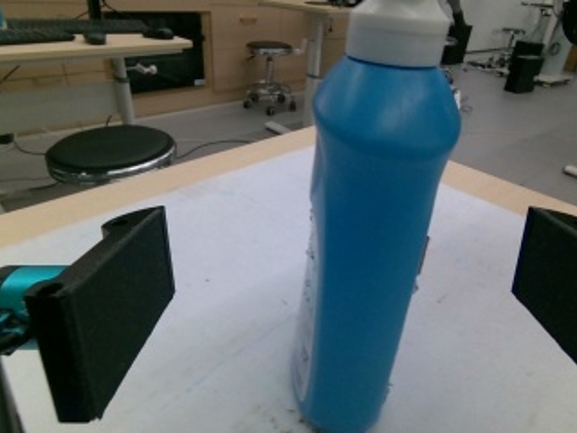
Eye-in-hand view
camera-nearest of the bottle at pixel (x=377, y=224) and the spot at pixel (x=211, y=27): bottle at pixel (x=377, y=224)
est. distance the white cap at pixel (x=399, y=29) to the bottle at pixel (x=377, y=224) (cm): 6.1
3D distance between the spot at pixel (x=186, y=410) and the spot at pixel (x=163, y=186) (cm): 29.1
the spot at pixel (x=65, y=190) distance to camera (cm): 164.3
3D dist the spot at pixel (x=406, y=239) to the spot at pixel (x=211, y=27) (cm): 264.7
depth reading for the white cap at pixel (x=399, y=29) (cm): 11.6
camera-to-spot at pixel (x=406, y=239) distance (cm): 13.4
